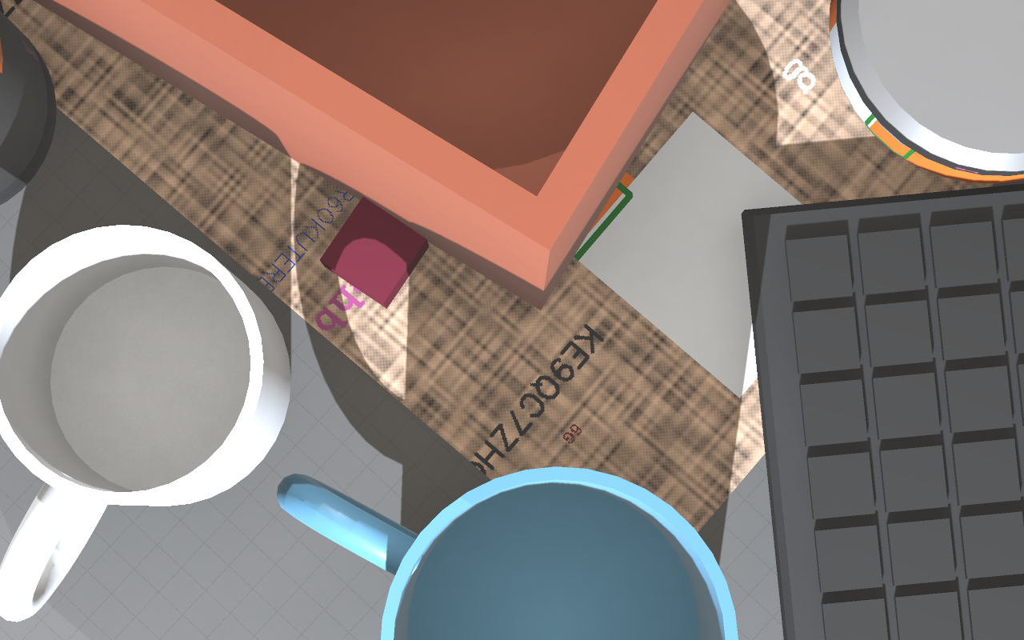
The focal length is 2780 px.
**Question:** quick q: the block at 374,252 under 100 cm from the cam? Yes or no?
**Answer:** Yes.

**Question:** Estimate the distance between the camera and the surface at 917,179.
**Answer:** 74.4 cm.

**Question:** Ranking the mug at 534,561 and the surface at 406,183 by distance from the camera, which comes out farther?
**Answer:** The mug at 534,561.

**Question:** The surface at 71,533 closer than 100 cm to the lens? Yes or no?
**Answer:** Yes.

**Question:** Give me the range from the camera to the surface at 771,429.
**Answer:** 72.6 cm.

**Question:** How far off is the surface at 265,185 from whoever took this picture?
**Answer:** 74.3 cm.

